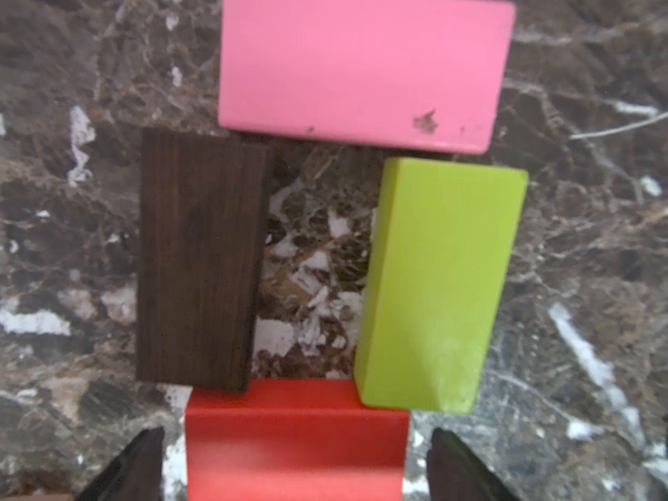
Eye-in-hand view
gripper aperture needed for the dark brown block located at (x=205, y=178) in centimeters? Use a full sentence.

The span of the dark brown block located at (x=205, y=178) from edge to edge is 2.8 cm.

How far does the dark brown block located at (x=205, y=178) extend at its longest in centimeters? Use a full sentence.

The physical length of the dark brown block located at (x=205, y=178) comes to roughly 5.8 cm.

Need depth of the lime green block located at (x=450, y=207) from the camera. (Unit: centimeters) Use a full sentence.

The image puts the lime green block located at (x=450, y=207) at a depth of 8.2 cm.

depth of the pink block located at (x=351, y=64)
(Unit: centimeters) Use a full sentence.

Seen from the camera, the pink block located at (x=351, y=64) lies at a depth of 7.5 cm.

